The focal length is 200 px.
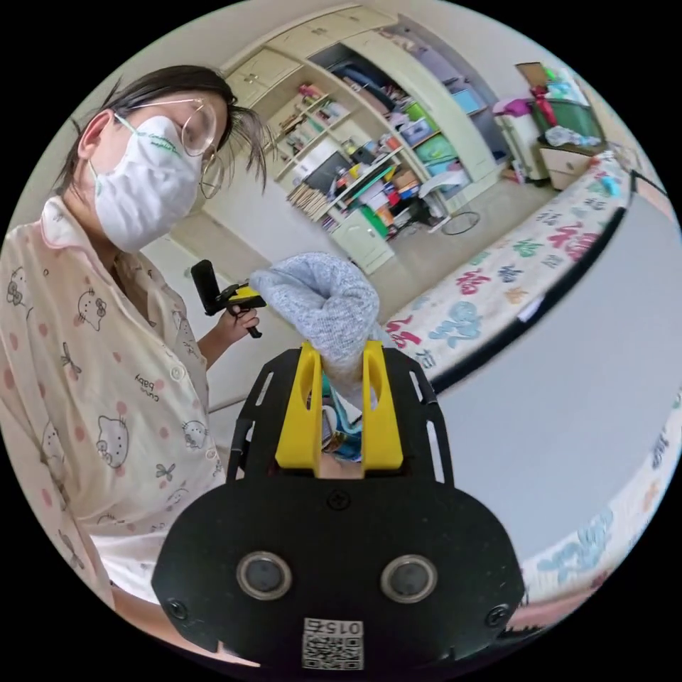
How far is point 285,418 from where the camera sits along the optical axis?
73 mm

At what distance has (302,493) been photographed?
0.150 feet

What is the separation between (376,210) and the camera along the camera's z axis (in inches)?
89.07

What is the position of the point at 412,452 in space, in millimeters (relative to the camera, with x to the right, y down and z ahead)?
(24, 37, 62)

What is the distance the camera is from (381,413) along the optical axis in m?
0.07

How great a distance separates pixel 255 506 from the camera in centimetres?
4.1

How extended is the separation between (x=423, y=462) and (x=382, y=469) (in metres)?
0.01

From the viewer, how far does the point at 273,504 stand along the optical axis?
0.139ft

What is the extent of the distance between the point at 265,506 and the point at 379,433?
4.5 cm

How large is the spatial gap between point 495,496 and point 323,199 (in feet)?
8.80

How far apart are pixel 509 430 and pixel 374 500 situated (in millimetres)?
521

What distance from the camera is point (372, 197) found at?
7.065 feet

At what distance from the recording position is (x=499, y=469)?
1.065 ft

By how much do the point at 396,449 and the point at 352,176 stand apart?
8.912 ft

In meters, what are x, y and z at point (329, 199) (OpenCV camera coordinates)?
(-0.169, -1.718, 1.972)

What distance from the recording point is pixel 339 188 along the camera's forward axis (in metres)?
1.93

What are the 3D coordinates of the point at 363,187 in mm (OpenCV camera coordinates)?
(218, -1836, 1868)
